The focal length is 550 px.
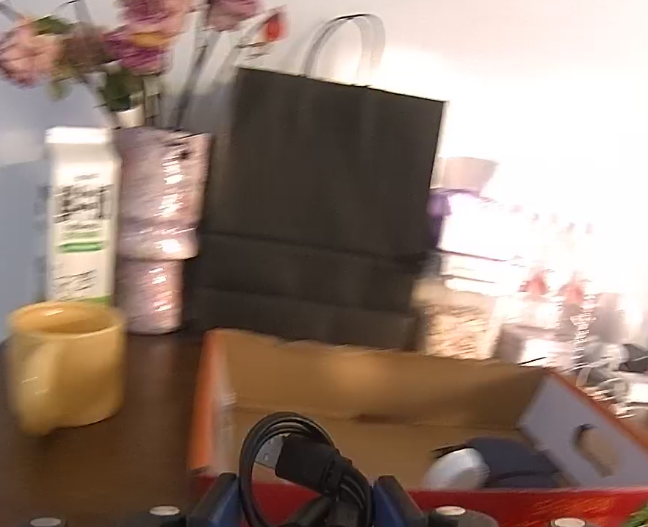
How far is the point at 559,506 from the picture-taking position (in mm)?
263

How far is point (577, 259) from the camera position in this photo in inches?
30.04

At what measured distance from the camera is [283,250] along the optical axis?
0.631 metres

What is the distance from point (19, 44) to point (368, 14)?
44.4 cm

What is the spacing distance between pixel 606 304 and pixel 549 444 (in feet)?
1.297

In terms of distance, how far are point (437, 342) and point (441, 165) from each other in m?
0.243

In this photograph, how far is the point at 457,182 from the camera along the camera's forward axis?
2.238 feet

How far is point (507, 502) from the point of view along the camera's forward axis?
25.5 cm

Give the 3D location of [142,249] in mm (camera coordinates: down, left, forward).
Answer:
(-20, 204, 597)

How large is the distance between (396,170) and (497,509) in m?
0.439

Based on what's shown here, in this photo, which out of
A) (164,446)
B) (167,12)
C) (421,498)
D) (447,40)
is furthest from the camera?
(447,40)

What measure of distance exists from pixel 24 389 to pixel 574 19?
2.796 ft

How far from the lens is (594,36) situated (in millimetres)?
737

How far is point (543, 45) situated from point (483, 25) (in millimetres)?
99

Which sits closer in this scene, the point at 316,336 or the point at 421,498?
the point at 421,498

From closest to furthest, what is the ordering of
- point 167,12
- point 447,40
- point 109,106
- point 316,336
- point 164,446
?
point 164,446 → point 167,12 → point 109,106 → point 316,336 → point 447,40

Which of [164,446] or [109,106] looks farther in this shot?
[109,106]

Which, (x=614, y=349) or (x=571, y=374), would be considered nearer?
(x=571, y=374)

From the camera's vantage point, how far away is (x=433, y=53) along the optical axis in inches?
28.29

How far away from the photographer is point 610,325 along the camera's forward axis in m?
0.760

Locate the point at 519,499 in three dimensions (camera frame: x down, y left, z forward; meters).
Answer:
(0.120, -0.104, 0.256)

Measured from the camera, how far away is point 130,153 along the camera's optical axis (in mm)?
578

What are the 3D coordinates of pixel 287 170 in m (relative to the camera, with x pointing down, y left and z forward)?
(-0.107, 0.041, 0.621)
